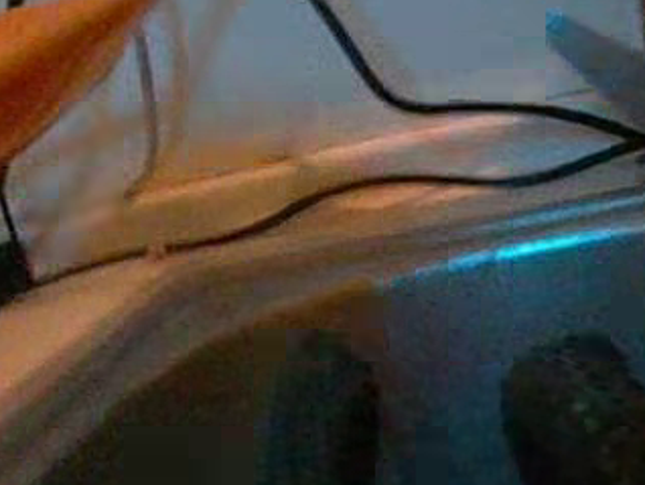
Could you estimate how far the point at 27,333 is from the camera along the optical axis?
1.473 feet

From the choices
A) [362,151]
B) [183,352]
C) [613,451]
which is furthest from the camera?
[362,151]

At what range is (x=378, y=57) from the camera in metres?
0.442

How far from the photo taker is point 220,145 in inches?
19.54

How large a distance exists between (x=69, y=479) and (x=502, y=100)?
0.278 metres

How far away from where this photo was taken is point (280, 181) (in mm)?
484

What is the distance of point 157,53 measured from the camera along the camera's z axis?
48.3 cm

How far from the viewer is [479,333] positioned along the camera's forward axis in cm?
37.4

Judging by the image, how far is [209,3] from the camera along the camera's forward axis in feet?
1.521

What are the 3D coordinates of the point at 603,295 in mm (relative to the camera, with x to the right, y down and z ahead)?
(125, 23, 353)

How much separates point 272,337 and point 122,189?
0.622 feet

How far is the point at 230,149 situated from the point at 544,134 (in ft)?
0.606

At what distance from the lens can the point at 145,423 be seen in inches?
13.49

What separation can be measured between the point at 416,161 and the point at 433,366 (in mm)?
121

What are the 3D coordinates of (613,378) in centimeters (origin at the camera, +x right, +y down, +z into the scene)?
(3.1, 1.4, 8.4)

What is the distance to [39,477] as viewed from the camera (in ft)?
0.965

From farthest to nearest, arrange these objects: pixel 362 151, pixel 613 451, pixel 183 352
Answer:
pixel 362 151, pixel 183 352, pixel 613 451

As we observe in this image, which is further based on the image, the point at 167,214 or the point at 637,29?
the point at 167,214

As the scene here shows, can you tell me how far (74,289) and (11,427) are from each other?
178mm

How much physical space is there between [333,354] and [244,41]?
39.4cm

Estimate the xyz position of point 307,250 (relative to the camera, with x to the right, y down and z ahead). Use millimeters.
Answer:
(-7, 5, 427)

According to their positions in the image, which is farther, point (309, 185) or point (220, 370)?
point (309, 185)
